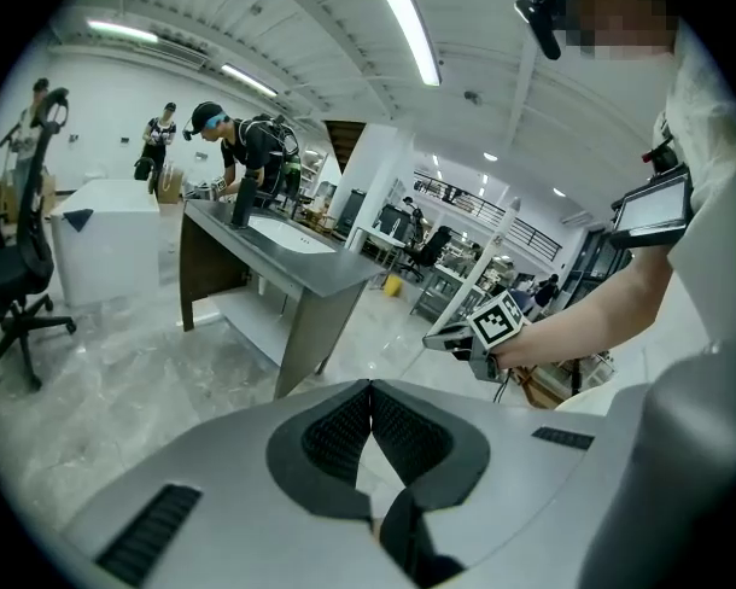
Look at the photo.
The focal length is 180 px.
**From the camera, how far is the desk seen at <307, 261> (meters)?**
0.48 m

**The desk seen at <307, 261> is how far from the surface at <381, 157> (meters)?**
3.38 m

**Checking: how far is the surface at <320, 157> from the surface at <512, 394> (meters)?**
6.54 m

**From where this photo was taken, how far away is the surface at <390, 228> (meters)?**
2.78 m

**Camera-to-surface at <381, 157> range (meters)?**
2.83 m

**Could you check if the surface at <512, 394> is closer to the camera than 1 m?**
no

